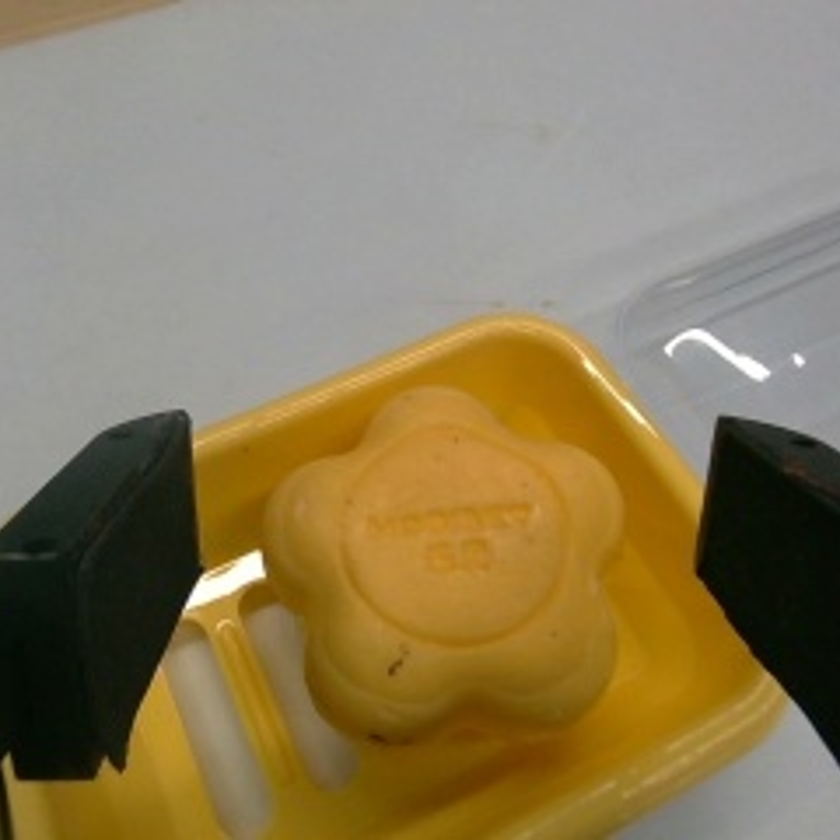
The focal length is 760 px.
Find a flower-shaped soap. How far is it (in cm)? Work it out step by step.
Position in the image: (442, 533)
Endpoints: (444, 390), (444, 729)
Size in the image = 729 - 390 = 339 px
Physical size ≈ 5.8 cm
Distance from the camera = focal length * physical size / size in the image = 760 * 5.8 / 339 = 13.0 cm
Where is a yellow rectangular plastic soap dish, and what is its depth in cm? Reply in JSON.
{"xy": [243, 771], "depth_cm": 14.3}
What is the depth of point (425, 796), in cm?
13.9
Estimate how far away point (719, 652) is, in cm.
13.3
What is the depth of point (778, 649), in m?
0.08
